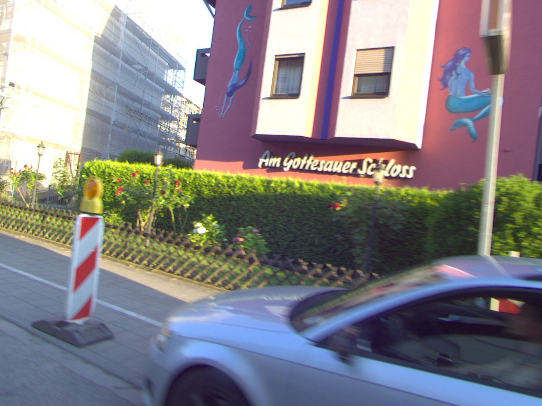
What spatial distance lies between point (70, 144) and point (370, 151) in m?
15.5

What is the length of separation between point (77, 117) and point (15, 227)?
14005 mm

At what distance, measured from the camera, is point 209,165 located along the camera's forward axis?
15.3m

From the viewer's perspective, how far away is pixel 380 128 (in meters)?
11.1

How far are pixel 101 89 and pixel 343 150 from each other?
17.4 metres

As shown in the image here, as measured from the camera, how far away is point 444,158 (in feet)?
37.7

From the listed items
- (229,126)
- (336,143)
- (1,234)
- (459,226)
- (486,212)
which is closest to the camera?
(486,212)

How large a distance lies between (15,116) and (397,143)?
16.9 metres

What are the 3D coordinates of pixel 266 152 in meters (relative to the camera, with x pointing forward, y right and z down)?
(14.03, -0.19, -1.69)

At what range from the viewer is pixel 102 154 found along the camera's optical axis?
899 inches

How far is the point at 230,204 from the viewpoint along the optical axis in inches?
405

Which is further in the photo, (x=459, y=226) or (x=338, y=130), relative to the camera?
(x=338, y=130)

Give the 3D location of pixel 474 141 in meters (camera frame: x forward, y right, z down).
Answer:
(11.15, 5.55, -1.62)

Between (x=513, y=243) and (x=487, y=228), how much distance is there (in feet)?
1.47

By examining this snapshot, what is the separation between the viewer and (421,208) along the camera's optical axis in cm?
814

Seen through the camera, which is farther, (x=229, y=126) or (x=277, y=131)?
(x=229, y=126)

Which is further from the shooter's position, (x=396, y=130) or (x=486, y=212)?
(x=396, y=130)

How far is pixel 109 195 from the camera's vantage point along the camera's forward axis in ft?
41.6

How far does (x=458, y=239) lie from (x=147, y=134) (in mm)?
24550

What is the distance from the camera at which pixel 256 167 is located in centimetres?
1435

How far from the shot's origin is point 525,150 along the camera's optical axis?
10.6 m

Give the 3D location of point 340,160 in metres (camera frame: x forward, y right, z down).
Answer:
(12.92, 2.20, -1.33)

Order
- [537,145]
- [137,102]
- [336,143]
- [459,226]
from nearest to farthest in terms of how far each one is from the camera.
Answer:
[459,226] < [537,145] < [336,143] < [137,102]
